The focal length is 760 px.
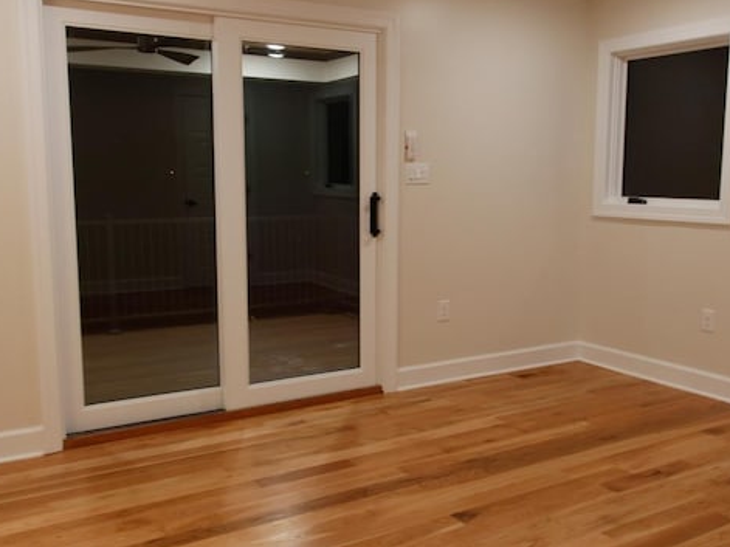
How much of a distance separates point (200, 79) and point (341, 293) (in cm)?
145

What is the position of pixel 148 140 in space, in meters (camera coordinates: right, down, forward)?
(-1.11, -0.69, 3.95)

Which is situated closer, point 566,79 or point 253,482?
point 253,482

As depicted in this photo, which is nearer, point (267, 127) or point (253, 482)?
point (253, 482)

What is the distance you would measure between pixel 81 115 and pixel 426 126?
6.39 ft

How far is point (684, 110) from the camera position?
4679 millimetres

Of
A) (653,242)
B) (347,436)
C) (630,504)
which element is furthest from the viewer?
(653,242)

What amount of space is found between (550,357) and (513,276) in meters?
0.67

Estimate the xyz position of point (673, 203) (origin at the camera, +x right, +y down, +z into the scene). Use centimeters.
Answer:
(195, -44, 470)

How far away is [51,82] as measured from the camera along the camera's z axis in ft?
11.9

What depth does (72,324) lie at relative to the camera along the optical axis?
3778 mm

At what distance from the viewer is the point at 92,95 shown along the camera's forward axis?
3.74 meters

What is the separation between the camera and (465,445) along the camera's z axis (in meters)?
3.73

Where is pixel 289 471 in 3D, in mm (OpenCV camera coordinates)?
(-340, 891, 3422)

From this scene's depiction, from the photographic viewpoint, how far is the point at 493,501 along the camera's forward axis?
3.09m

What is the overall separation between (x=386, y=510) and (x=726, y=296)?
8.37 ft

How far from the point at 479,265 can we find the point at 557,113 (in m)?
1.18

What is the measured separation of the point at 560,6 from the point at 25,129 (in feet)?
11.1

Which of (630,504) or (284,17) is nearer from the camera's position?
(630,504)

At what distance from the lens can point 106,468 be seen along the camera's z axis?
11.4 ft

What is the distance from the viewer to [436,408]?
4.32 metres

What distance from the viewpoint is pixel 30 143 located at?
3.52 meters

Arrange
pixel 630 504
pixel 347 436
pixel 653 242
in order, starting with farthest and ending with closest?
pixel 653 242 > pixel 347 436 > pixel 630 504
